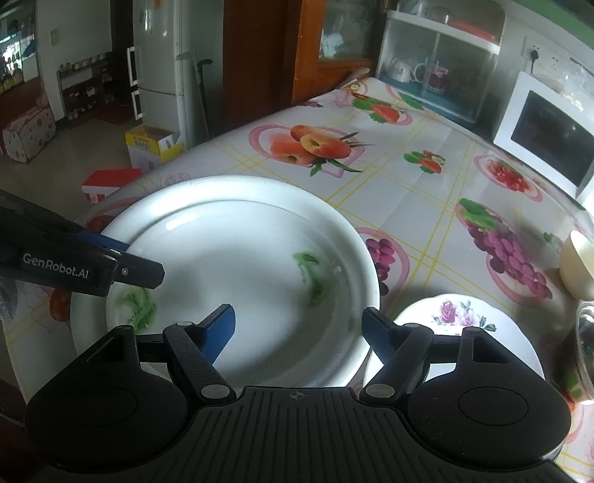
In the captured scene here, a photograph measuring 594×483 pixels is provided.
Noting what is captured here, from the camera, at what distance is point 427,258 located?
0.268 m

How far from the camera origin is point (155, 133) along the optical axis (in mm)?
1132

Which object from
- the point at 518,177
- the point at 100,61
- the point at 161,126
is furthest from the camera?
the point at 100,61

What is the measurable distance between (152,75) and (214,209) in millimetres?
1328

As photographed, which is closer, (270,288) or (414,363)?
(414,363)

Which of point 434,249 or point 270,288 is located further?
point 434,249

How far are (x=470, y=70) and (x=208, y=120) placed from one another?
1124mm

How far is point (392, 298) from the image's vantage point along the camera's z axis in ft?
0.753

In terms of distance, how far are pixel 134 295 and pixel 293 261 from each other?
0.432ft

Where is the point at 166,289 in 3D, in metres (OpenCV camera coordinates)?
(-0.105, 0.034, 0.203)

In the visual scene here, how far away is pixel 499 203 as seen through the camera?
371 millimetres

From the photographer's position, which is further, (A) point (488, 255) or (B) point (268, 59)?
(B) point (268, 59)

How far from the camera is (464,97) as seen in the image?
2.243ft

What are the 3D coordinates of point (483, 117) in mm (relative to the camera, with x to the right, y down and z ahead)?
(604, -422, 692)

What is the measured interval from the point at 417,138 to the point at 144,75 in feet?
4.595

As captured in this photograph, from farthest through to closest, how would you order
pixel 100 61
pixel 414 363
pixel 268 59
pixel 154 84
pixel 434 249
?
1. pixel 100 61
2. pixel 154 84
3. pixel 268 59
4. pixel 434 249
5. pixel 414 363

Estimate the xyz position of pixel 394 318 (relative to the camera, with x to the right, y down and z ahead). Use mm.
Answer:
(79, 59, 216)

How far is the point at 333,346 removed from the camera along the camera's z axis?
0.540ft

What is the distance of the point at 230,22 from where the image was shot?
1.834 feet

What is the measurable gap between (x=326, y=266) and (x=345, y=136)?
312mm

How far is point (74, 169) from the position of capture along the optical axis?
1.643 meters

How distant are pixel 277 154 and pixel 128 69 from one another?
1.459m

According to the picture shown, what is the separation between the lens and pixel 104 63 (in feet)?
7.256
